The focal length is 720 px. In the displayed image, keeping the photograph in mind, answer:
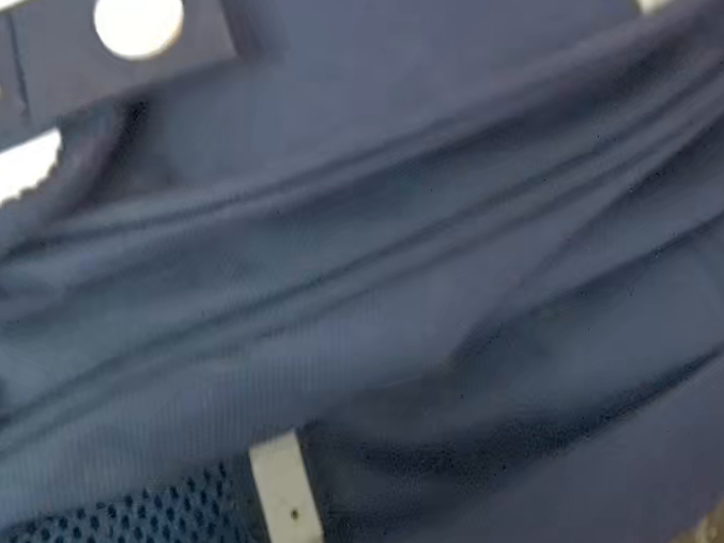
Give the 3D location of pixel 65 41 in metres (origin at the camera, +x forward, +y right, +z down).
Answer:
(0.102, -0.046, -0.033)

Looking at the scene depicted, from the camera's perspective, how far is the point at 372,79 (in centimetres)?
11.5

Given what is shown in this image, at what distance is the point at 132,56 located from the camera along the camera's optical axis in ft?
0.331

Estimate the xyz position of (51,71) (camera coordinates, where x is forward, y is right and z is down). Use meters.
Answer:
(0.101, -0.047, -0.028)

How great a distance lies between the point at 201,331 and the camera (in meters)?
0.106

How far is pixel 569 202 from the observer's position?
119 mm

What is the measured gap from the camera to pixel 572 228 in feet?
0.391

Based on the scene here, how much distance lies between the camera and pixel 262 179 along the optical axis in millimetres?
100

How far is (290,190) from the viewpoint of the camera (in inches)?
3.94

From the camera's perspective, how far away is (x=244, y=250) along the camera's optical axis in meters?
0.104

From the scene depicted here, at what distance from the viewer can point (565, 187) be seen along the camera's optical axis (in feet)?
0.387

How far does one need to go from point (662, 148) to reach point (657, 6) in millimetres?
21

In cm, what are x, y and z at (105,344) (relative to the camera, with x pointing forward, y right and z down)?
(10.3, -3.8, 1.0)
